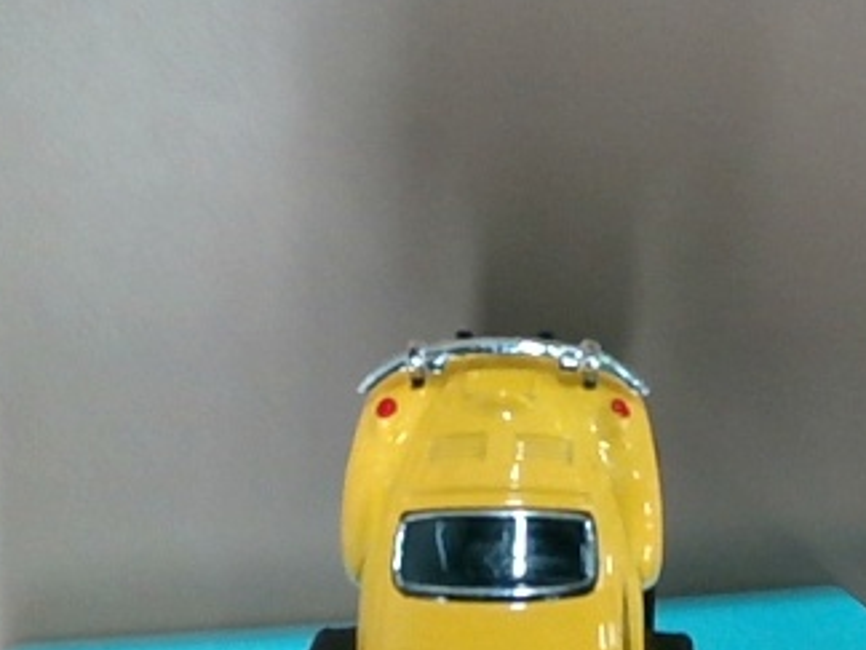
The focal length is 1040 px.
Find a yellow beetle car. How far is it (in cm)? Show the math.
Position in the image: (501, 581)
Opposite edges: (359, 632), (645, 632)
Size in pixels = 645 - 359 = 286 px
True size ~ 3.8 cm
Distance from the camera = focal length * true size / size in pixels = 1040 * 3.8 / 286 = 13.8 cm
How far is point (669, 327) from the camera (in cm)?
34.1
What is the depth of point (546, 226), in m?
0.323
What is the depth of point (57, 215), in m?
0.291
